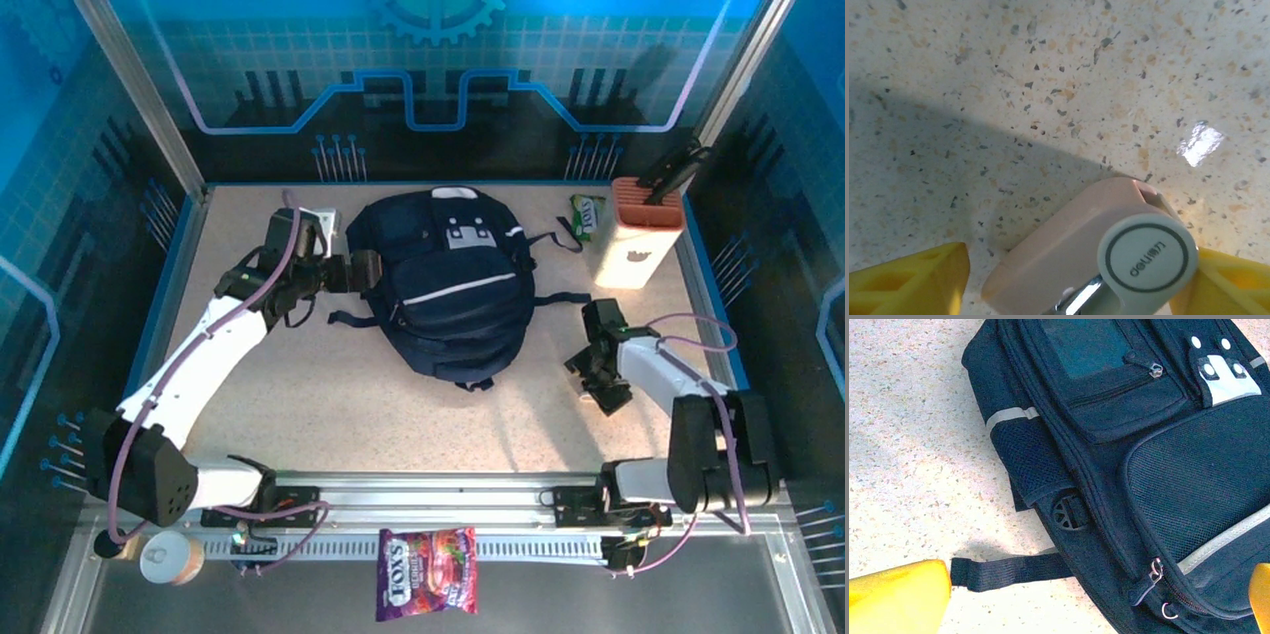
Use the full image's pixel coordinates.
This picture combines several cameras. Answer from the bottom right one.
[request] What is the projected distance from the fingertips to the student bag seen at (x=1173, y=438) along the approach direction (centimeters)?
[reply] 18.0
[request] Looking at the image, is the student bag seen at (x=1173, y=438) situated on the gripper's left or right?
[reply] right
